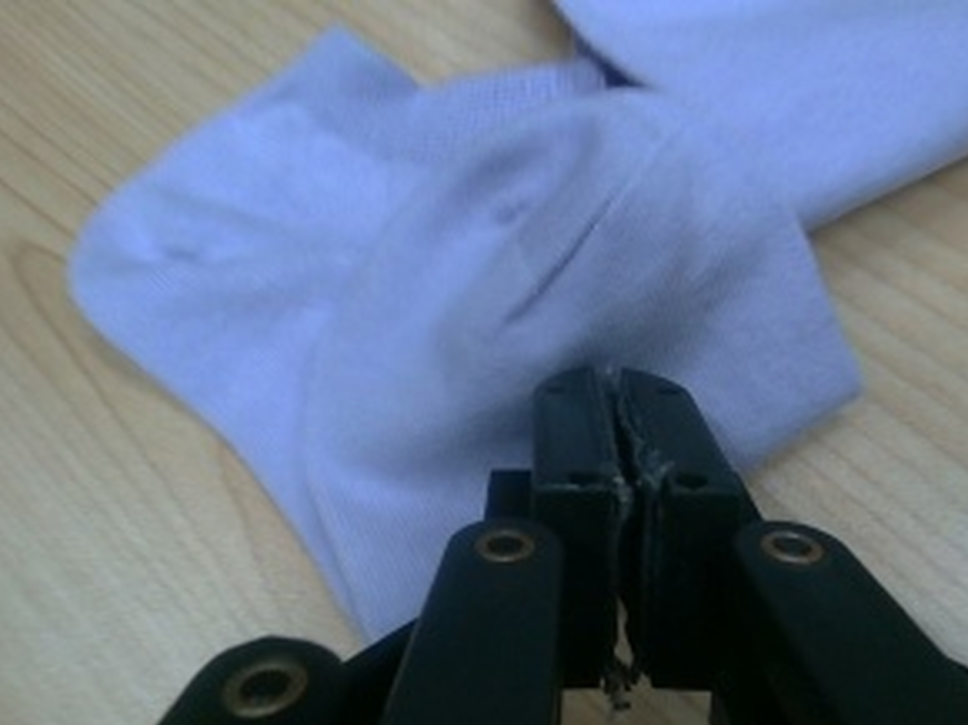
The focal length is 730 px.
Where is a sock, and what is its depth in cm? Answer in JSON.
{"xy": [395, 245], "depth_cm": 10.4}
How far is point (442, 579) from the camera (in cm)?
6.7
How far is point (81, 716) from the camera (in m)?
0.106
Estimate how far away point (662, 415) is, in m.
0.088
